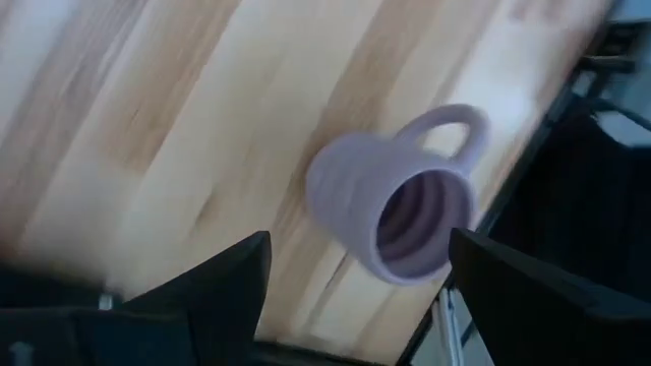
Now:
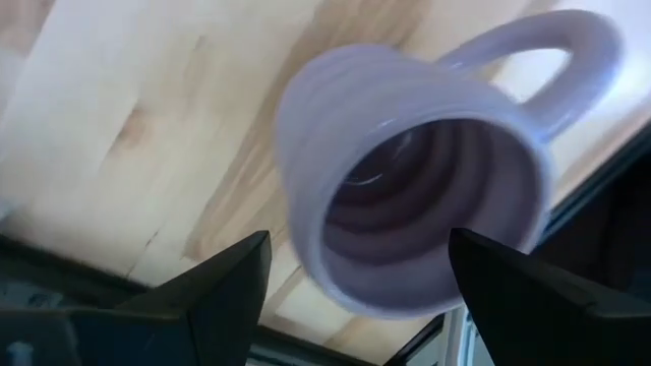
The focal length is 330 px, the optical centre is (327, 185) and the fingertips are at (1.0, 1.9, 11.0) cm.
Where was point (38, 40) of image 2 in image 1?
[153, 162]
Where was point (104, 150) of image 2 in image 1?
[187, 229]
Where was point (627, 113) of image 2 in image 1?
[511, 141]
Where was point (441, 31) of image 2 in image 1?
[393, 114]
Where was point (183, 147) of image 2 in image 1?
[240, 216]
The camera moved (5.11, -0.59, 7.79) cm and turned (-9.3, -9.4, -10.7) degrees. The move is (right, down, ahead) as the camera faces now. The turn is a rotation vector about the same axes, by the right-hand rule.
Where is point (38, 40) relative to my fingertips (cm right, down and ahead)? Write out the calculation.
Match in image 1: (153, 162)
Lens distortion: small
Without the rotation = (153, 162) rotated by (9.3, 9.4, 10.7) degrees = (225, 85)
Parallax in x = 225 - 38 = 187 px
Pixels from centre = 225 - 327 = -102 px
Depth = (focal length * move right - pixels from centre * move ahead) / parallax = (330 * 5.11 - (-102) * 7.79) / 187 = (1686.3 - (-794.58)) / 187 = 2480.88 / 187 = 13.3 cm
Right of the camera ≈ -11.8 cm
Down from the camera ≈ -5.9 cm
Offset = (right, down, depth) - fingertips = (-11.8, -5.9, 13.3) - (1.0, 1.9, 11.0) = (-12.8, -7.8, 2.3) cm
Is that point where the fingertips would close? no
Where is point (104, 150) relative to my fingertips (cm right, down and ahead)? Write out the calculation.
Match in image 1: (187, 229)
Lens distortion: small
Without the rotation = (187, 229) rotated by (9.3, 9.4, 10.7) degrees = (247, 154)
Parallax in x = 247 - 104 = 143 px
Pixels from centre = 247 - 327 = -80 px
Depth = (focal length * move right - pixels from centre * move ahead) / parallax = (330 * 5.11 - (-80) * 7.79) / 143 = (1686.3 - (-623.2)) / 143 = 2309.5 / 143 = 16.2 cm
Right of the camera ≈ -11.1 cm
Down from the camera ≈ -1.7 cm
Offset = (right, down, depth) - fingertips = (-11.1, -1.7, 16.2) - (1.0, 1.9, 11.0) = (-12.1, -3.6, 5.2) cm
Is that point where the fingertips would close? no
